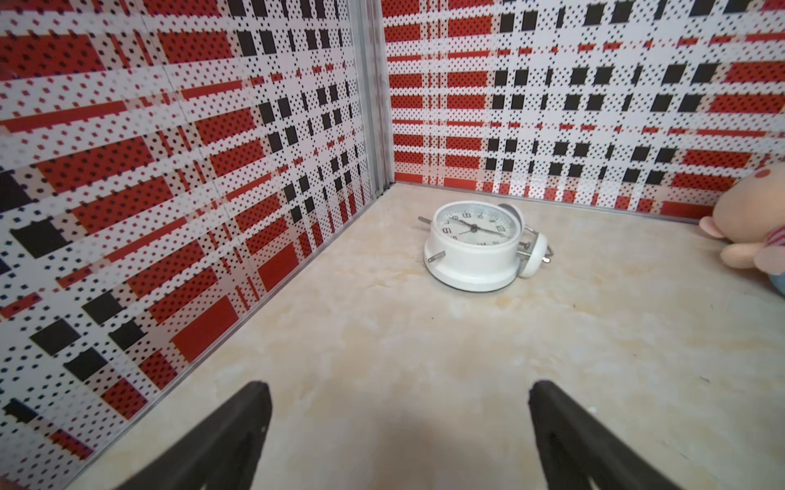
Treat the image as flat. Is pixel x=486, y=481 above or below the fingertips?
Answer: Pixel x=486, y=481 appears below the fingertips in the image.
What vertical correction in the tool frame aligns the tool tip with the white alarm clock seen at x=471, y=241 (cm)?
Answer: The up/down offset of the white alarm clock seen at x=471, y=241 from the tool axis, in gripper coordinates, is 5.0 cm down.
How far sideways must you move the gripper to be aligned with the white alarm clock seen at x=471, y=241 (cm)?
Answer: That's 8.3 cm to the right.
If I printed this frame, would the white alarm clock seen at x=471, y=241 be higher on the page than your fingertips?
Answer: Yes.
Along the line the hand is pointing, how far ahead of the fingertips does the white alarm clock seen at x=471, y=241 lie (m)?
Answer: The white alarm clock seen at x=471, y=241 is 0.212 m ahead.
